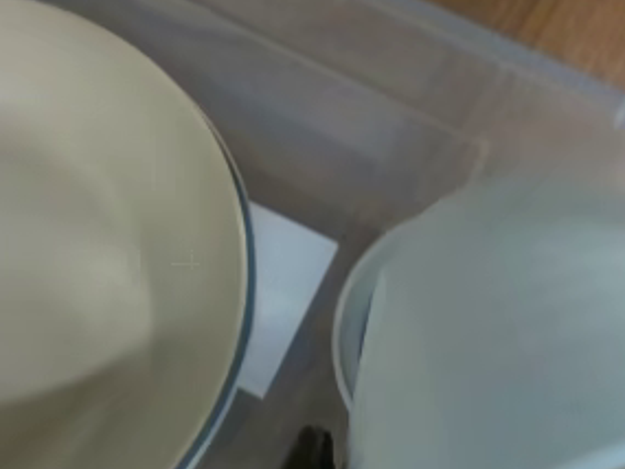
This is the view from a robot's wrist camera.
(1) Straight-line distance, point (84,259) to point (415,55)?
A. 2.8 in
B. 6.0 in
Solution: B
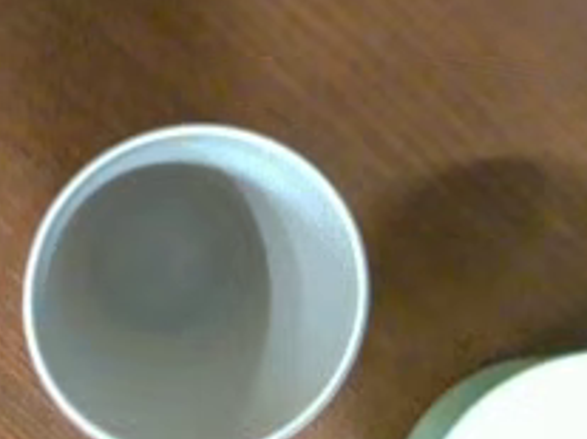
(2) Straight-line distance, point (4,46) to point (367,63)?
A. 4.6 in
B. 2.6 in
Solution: A
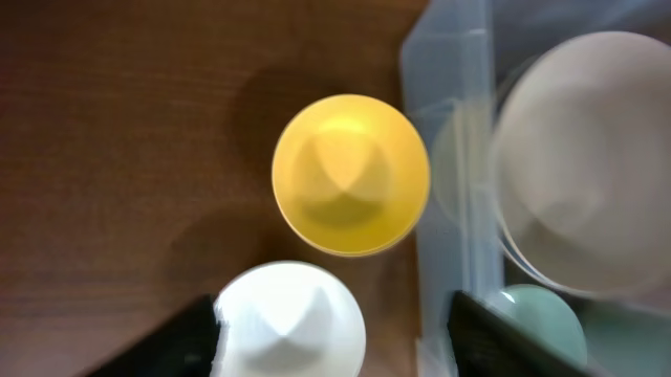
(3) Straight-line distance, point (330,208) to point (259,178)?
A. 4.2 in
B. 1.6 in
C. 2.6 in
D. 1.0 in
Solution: C
